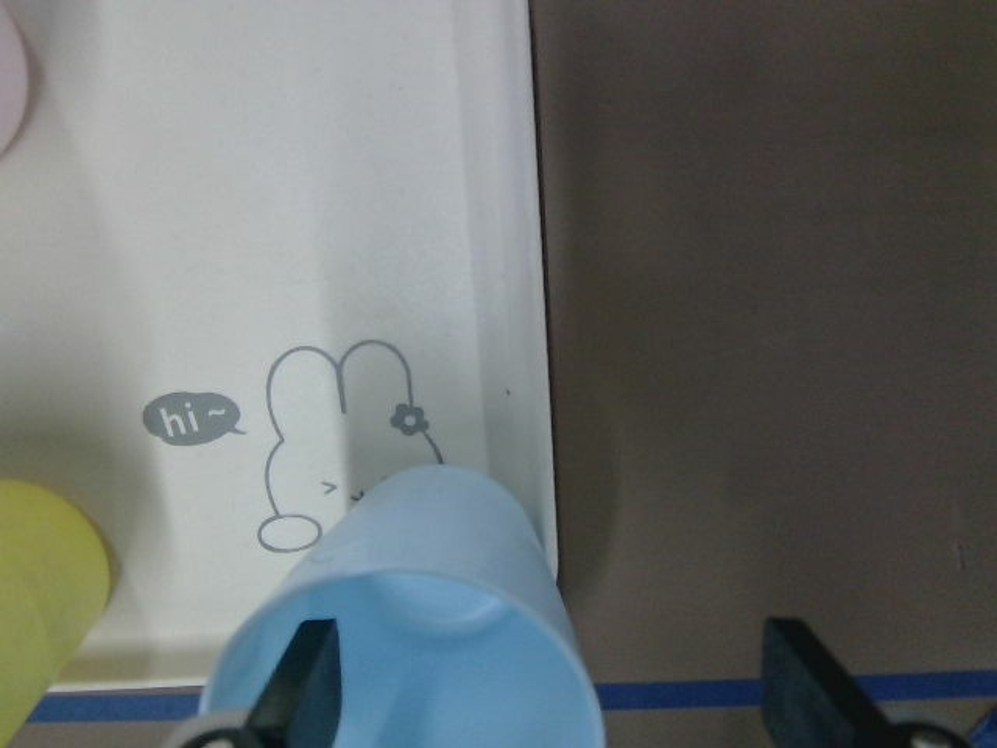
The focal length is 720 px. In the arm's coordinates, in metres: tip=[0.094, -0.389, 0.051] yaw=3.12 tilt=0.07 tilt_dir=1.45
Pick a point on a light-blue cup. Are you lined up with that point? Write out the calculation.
Light-blue cup: at (422, 624)
Spot straight below the gripper: (558, 636)
Offset right in the image ~ -0.037 m
Offset up in the image ~ -0.026 m
Image right, in the arm's axes = (cos(yaw), sin(yaw)) = (cos(3.12), sin(3.12)) = (-1.000, 0.022)
Image up, in the arm's axes = (-sin(yaw), cos(yaw)) = (-0.022, -1.000)
Move = offset right * image right + offset up * image up = -0.037 * (-1.000, 0.022) + (-0.026) * (-0.022, -1.000) = (0.038, 0.025) m
New position = tip + move = (0.094, -0.389) + (0.038, 0.025) = (0.132, -0.364) m
Distance to move = sqrt(0.038**2 + 0.025**2) = 0.045 m
Lined up (within 0.02 m)? 0.045 >= 0.02, so no
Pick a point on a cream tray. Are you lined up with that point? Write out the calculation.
Cream tray: at (236, 236)
Spot straight below the gripper: (558, 636)
Offset right in the image ~ -0.085 m
Offset up in the image ~ 0.089 m
Image right, in the arm's axes = (cos(yaw), sin(yaw)) = (cos(3.12), sin(3.12)) = (-1.000, 0.022)
Image up, in the arm's axes = (-sin(yaw), cos(yaw)) = (-0.022, -1.000)
Move = offset right * image right + offset up * image up = -0.085 * (-1.000, 0.022) + 0.089 * (-0.022, -1.000) = (0.083, -0.091) m
New position = tip + move = (0.094, -0.389) + (0.083, -0.091) = (0.177, -0.480) m
Distance to move = sqrt(0.083**2 + (-0.091)**2) = 0.123 m
Lined up (within 0.02 m)? 0.123 >= 0.02, so no
